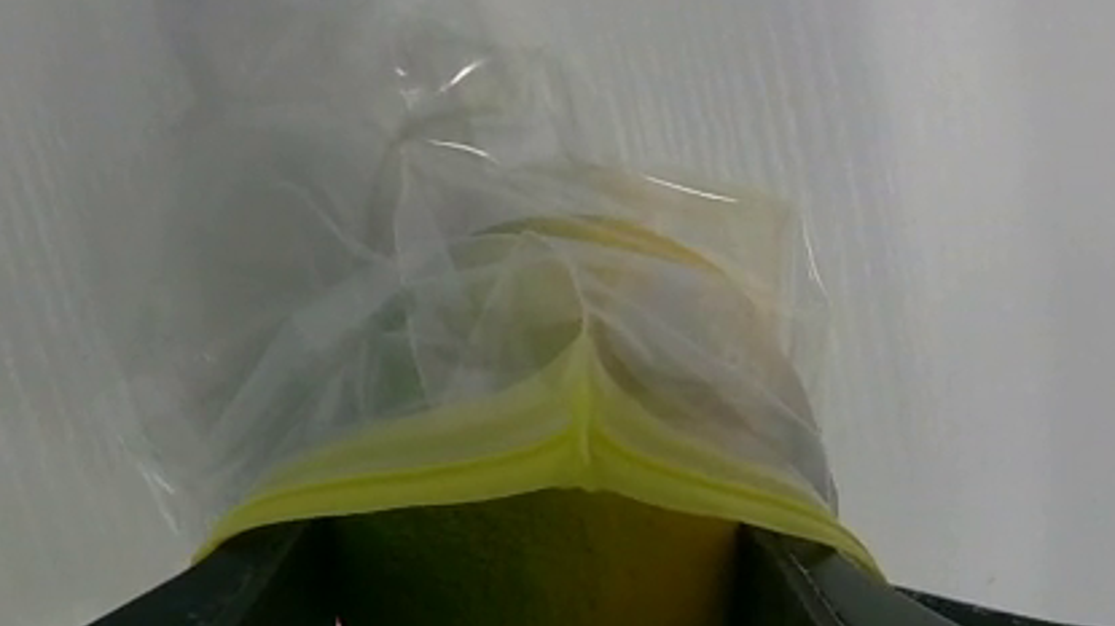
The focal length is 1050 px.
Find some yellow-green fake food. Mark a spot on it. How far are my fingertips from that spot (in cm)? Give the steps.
Where the fingertips would meet: pixel (528, 513), depth ≈ 14.9 cm
Yellow-green fake food: pixel (552, 619), depth ≈ 12.0 cm
Ahead = object depth - fingertip depth = 12.0 - 14.9 = -2.9 cm
Right of the fingertips ≈ 0.3 cm
Down from the fingertips ≈ 0.8 cm
Distance = sqrt(ahead^2 + right^2 + down^2) = sqrt((-2.9)^2 + 0.3^2 + 0.8^2) = 3.0 cm
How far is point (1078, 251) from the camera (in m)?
0.24
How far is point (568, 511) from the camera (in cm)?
11.6
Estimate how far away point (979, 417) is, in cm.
23.7
